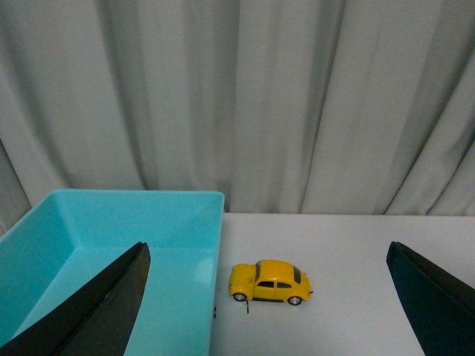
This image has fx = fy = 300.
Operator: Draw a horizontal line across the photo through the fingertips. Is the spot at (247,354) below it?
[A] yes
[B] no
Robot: A
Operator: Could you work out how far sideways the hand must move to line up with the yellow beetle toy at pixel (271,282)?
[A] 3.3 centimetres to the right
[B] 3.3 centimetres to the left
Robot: A
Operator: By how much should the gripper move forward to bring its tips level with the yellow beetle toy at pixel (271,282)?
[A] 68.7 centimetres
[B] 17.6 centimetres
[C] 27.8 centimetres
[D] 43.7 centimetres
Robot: B
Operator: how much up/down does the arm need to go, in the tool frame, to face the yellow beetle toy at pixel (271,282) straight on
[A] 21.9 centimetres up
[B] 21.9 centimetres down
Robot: B
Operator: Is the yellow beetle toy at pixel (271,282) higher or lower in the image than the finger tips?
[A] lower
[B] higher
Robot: A
